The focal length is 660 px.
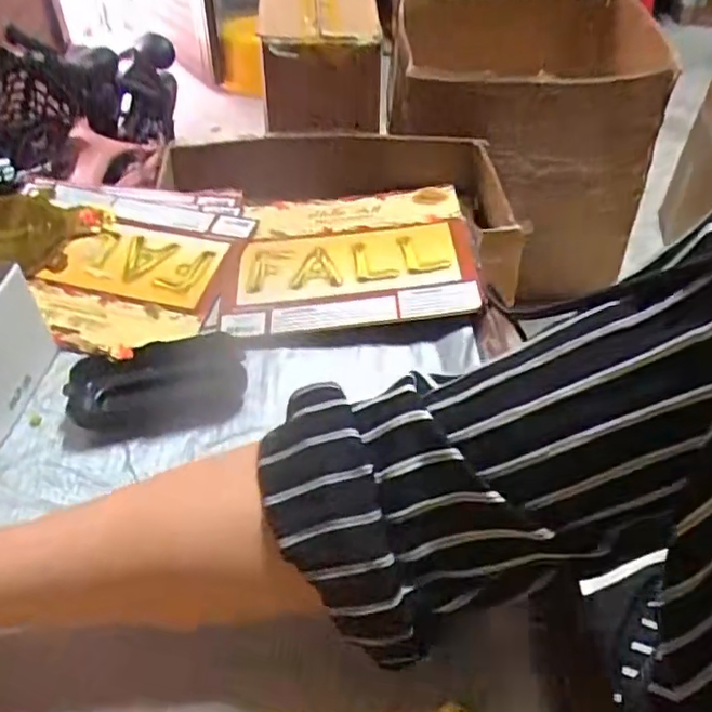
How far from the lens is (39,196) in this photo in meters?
0.56

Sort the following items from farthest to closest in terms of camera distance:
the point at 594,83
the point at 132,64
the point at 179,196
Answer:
the point at 132,64 > the point at 594,83 > the point at 179,196

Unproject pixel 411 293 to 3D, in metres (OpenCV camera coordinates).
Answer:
(0.041, -0.045, 0.483)

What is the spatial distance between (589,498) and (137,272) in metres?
0.40

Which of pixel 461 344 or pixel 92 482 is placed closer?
pixel 92 482

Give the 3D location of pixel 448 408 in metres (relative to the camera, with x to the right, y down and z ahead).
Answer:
(0.038, 0.021, 0.270)

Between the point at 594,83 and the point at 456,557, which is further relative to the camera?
the point at 594,83

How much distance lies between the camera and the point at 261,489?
27.4 centimetres

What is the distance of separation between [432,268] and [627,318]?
0.899 feet

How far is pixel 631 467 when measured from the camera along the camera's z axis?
0.764 ft

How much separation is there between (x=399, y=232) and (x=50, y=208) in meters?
0.29

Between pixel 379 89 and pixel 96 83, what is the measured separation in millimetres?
588

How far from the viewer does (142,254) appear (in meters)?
0.53

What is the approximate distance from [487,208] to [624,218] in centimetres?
54.6

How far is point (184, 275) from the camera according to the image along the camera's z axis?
0.51m

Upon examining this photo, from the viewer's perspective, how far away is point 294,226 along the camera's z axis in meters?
0.55

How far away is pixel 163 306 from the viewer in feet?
1.62

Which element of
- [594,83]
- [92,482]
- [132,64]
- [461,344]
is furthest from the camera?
[132,64]

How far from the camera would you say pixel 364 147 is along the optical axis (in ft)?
4.21

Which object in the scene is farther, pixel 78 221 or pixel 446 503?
pixel 78 221

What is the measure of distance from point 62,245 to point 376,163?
2.976 feet

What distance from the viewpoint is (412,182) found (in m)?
1.39

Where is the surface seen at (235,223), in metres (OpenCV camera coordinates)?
(-0.099, -0.109, 0.546)
